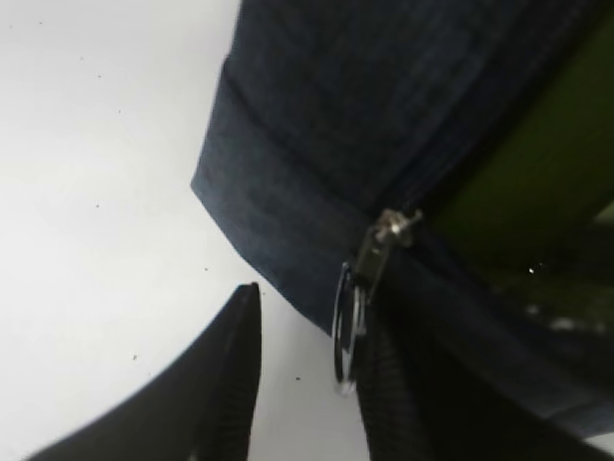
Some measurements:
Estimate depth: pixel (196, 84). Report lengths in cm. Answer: roughly 22.6 cm
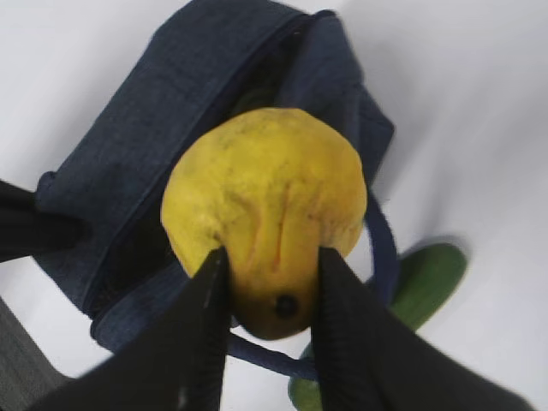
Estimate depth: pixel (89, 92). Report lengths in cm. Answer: roughly 50.3 cm
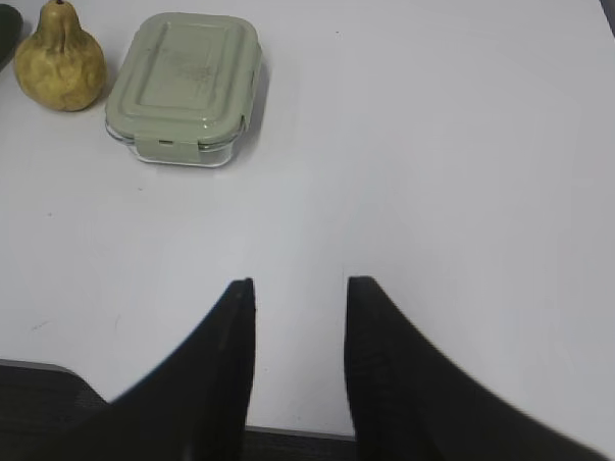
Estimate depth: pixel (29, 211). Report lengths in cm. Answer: roughly 38.8 cm
